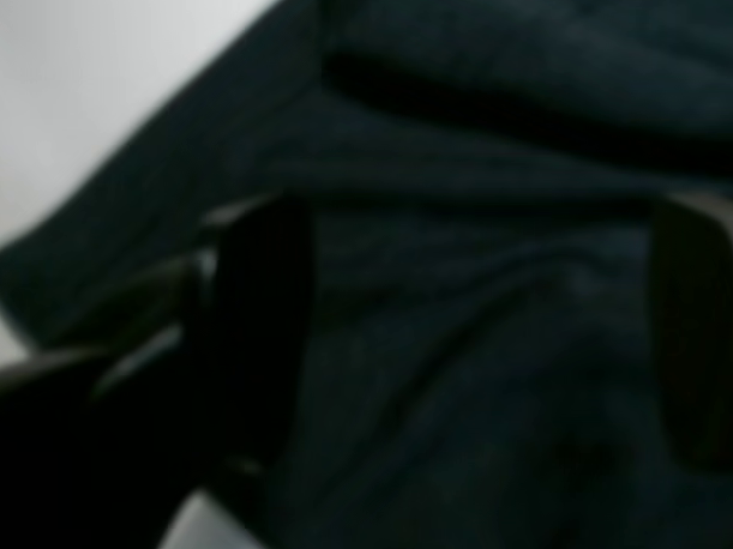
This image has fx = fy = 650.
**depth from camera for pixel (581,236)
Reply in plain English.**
Looks like 15.5 centimetres.

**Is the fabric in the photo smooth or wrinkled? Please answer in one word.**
Wrinkled

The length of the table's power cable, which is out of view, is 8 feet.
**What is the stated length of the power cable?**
The stated length of the power cable is 8 feet.

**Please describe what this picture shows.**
The picture shows a blurry close-up of dark cloth with creases on a pale surface, with black gripper parts at the left and right edges.

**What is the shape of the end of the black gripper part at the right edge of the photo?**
Rounded at the top

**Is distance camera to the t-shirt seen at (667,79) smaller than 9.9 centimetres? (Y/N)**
N

